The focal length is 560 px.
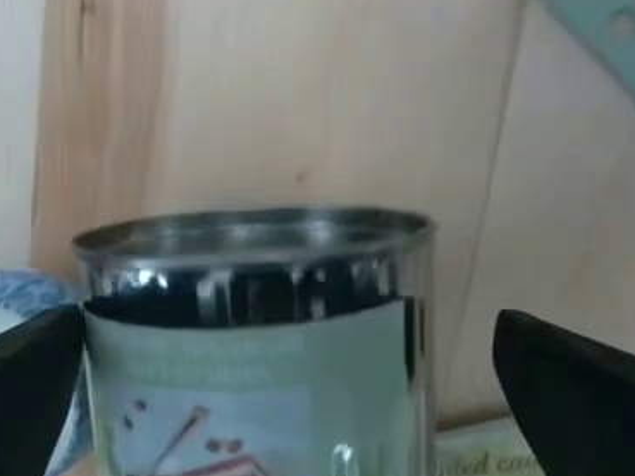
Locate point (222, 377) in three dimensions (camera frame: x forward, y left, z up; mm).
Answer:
(87, 15, -22)

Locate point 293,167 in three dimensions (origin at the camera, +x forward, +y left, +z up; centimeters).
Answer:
(15.6, 0.7, 2.0)

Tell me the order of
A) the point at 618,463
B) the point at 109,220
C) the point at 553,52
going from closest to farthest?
1. the point at 618,463
2. the point at 553,52
3. the point at 109,220

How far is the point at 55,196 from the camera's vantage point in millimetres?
165

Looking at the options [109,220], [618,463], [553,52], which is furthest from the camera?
[109,220]

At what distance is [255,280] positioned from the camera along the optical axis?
0.285 ft

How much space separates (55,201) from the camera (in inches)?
6.50

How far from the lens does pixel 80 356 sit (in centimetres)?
9.9

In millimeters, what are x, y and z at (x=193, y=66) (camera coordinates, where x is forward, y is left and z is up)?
(154, 35, 49)

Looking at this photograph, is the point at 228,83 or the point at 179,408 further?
the point at 228,83

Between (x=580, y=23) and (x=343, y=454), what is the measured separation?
11.6 cm

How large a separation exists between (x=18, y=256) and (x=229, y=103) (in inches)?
3.41

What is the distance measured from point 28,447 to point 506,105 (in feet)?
0.428

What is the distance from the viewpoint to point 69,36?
0.512 feet

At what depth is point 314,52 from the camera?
0.150 meters

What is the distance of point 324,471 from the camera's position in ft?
0.302

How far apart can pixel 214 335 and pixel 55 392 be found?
2.9 centimetres

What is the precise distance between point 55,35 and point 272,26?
0.066 meters

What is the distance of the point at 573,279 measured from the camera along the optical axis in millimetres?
153

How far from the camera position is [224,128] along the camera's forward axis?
0.511 ft

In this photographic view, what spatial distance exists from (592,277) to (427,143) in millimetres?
54

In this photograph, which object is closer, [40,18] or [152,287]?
[152,287]

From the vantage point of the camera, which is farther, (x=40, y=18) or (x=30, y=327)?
(x=40, y=18)
